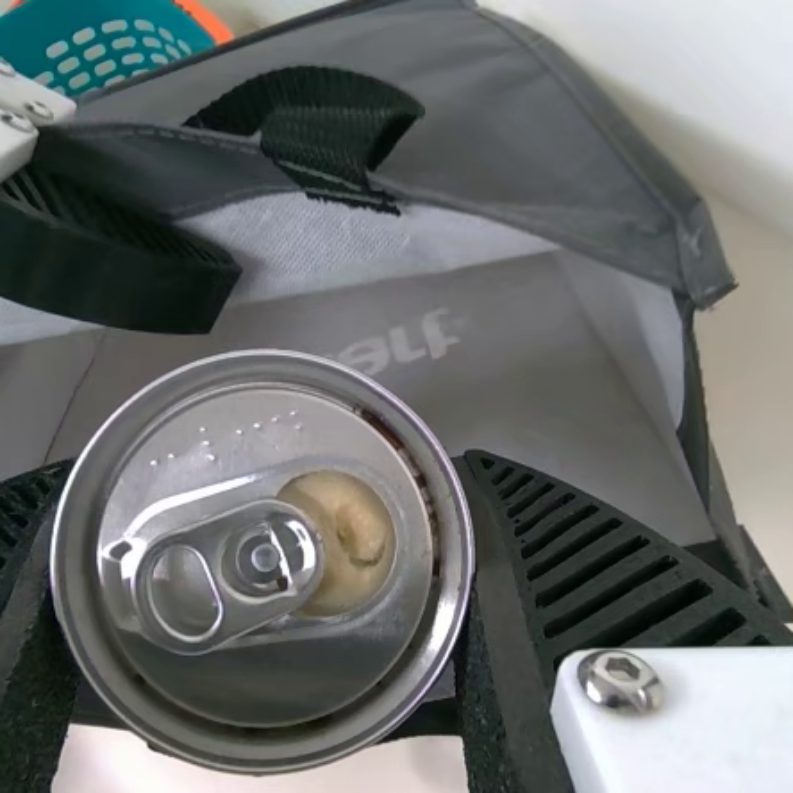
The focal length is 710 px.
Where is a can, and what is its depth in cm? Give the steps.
Location: (263, 536)
Opposite edges: (190, 760), (331, 363)
Apparent size = sqrt((331 - 190)**2 + (760 - 363)**2) = 421 px
Real size ~ 5.5 cm
Distance from the camera = focal length * real size / apparent size = 710 * 5.5 / 421 = 9.3 cm
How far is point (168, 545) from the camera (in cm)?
9.2
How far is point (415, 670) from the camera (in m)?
0.092
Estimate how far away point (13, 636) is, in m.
0.080
